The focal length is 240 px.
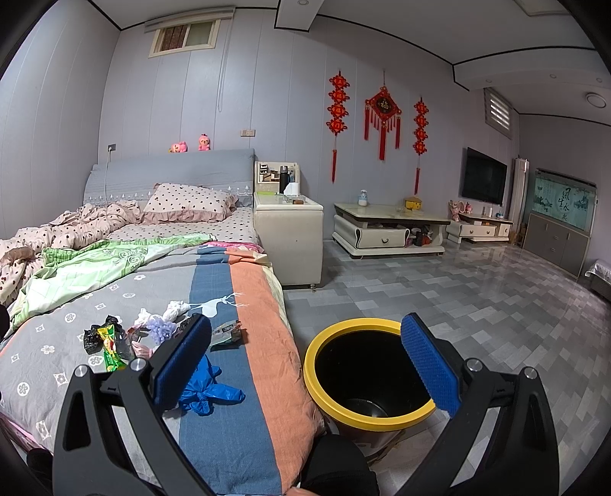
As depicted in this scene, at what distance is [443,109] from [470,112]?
2.516ft

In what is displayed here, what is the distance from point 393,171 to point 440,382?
311.5cm

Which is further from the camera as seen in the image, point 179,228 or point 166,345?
point 179,228

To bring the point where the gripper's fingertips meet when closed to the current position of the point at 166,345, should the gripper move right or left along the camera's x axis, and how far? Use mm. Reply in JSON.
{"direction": "left", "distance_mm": 62}

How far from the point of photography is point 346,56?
2156 millimetres

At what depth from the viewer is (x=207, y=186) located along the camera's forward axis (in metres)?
2.008

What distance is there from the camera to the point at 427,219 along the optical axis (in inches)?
93.37

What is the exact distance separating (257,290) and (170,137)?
2.386 m

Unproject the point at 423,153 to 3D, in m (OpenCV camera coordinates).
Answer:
(1.628, -1.327, 2.811)

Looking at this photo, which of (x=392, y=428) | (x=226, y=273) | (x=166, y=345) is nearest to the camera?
(x=166, y=345)

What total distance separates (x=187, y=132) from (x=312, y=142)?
1.422 meters

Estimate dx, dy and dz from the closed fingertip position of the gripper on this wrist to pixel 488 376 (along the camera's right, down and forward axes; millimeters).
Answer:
(65, 10, -73)

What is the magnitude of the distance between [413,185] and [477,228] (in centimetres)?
146.4

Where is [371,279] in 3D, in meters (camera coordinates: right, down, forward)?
(0.537, 0.260, 1.903)

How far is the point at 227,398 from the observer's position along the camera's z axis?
28.4 cm

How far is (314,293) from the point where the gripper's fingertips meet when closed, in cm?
156.3

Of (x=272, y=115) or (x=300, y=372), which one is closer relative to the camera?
(x=300, y=372)

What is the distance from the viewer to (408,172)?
9.356 ft

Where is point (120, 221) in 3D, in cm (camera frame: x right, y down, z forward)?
(-151.5, -21.2, 145.6)

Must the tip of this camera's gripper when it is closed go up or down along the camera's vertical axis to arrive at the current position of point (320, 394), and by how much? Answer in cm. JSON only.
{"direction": "down", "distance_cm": 18.8}

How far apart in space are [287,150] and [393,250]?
5.160 feet

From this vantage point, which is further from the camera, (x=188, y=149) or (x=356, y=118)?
(x=356, y=118)

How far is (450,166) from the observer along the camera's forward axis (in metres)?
2.981

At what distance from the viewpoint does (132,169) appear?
186.2 centimetres

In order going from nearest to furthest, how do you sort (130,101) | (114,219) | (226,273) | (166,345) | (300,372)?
(166,345), (300,372), (226,273), (114,219), (130,101)

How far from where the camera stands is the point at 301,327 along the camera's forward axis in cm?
129.1

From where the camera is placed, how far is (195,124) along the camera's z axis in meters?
2.102
